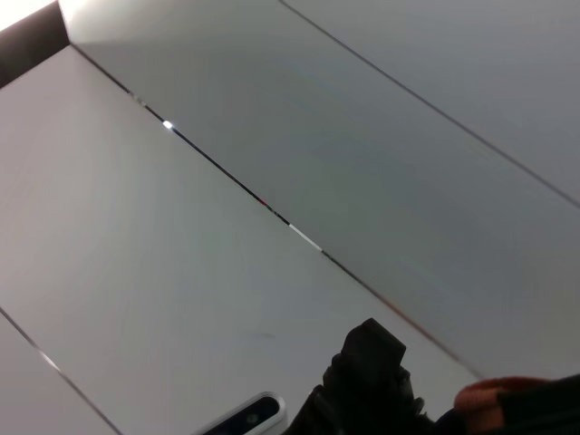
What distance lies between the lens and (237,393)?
0.778 metres

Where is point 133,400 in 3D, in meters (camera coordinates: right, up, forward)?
(-0.225, -0.251, 0.767)

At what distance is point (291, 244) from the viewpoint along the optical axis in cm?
88.2

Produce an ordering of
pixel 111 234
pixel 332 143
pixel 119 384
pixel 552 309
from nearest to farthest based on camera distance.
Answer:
pixel 552 309, pixel 332 143, pixel 119 384, pixel 111 234

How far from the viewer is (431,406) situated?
30.91 inches

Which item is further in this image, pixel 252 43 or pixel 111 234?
pixel 111 234

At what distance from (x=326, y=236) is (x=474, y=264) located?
0.814 feet

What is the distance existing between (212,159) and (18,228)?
1.057ft

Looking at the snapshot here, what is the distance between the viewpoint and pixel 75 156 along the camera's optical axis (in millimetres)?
937

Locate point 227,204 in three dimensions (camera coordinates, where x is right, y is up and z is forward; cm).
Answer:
(-11.3, 2.4, 91.0)

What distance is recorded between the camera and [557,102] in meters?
0.459

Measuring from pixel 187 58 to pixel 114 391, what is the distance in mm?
483

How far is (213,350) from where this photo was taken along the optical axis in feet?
2.634

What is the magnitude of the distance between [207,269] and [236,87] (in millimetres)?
285

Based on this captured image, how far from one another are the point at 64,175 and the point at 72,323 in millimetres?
259

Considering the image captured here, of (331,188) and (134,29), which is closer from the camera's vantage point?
(331,188)

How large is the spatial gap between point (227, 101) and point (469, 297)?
429 mm

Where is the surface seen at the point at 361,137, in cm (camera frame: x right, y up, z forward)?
(7.7, 9.7, 64.9)

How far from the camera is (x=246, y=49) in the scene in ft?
2.274

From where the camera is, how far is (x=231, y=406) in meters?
0.769

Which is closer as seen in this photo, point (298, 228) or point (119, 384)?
point (119, 384)

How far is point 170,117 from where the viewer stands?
37.20 inches

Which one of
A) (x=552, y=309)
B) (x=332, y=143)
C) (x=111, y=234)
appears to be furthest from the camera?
(x=111, y=234)
